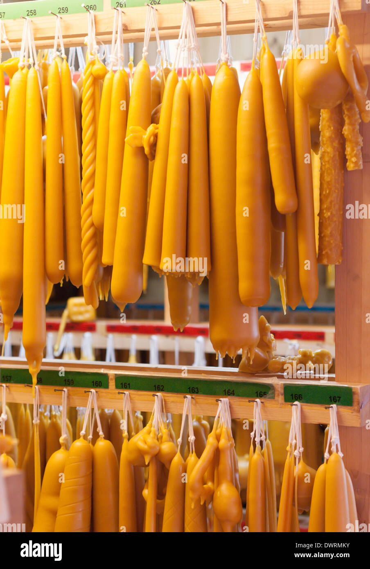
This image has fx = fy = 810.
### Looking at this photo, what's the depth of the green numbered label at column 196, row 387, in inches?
33.2in

